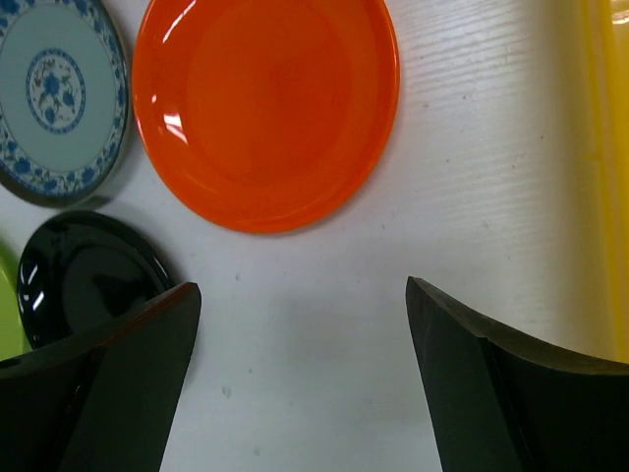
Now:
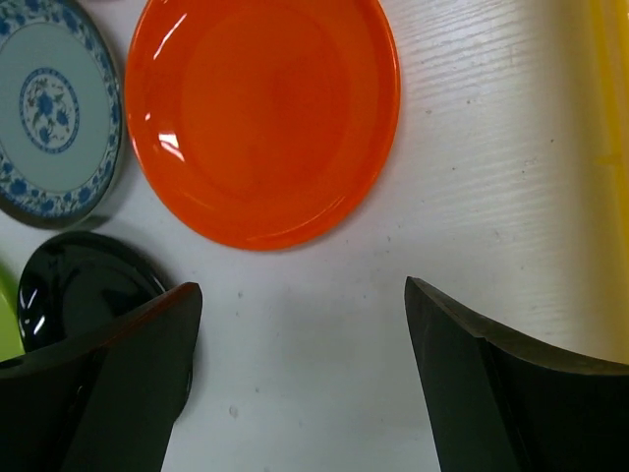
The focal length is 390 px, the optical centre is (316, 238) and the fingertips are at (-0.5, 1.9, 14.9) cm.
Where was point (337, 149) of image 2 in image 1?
[336, 138]
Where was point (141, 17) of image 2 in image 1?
[151, 2]
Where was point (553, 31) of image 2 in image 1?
[547, 33]
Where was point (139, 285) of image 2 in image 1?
[139, 266]
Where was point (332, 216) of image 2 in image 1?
[330, 202]
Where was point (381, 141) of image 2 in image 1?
[380, 131]
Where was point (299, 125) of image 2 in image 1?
[301, 113]
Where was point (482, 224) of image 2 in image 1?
[472, 216]
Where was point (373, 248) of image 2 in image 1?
[368, 235]
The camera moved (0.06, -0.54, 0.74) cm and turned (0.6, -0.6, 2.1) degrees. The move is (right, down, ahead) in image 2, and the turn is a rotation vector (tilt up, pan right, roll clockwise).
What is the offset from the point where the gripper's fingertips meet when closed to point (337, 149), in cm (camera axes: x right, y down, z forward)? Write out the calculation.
Match in image 1: (336, 138)
Lens distortion: small
Corrected for the turn = (336, 138) rotated by (-0.6, 0.6, -2.1) degrees = (336, 142)
Disparity in y = 142 - 149 = -7 px, too small to triangulate
Depth by eye ≈ 19.1 cm
Right of the camera = (x - centre x) * depth / focal length = (337 - 316) * 19.1 / 390 = 1.0 cm
Down from the camera = (y - centre y) * depth / focal length = (149 - 238) * 19.1 / 390 = -4.4 cm
Offset = (right, down, depth) - fingertips = (1.0, -4.4, 19.1) - (-0.5, 1.9, 14.9) = (1.5, -6.3, 4.2) cm
Between the fingers? no
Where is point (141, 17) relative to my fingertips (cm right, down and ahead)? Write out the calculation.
Match in image 1: (151, 2)
Lens distortion: small
Corrected for the turn = (151, 2) rotated by (-0.6, 0.6, -2.1) degrees = (148, 15)
Disparity in x = 148 - 141 = 7 px, too small to triangulate
Depth by eye ≈ 20.3 cm
Right of the camera ≈ -9.3 cm
Down from the camera ≈ -11.7 cm
Offset = (right, down, depth) - fingertips = (-9.3, -11.7, 20.3) - (-0.5, 1.9, 14.9) = (-8.8, -13.6, 5.4) cm
Between the fingers? no
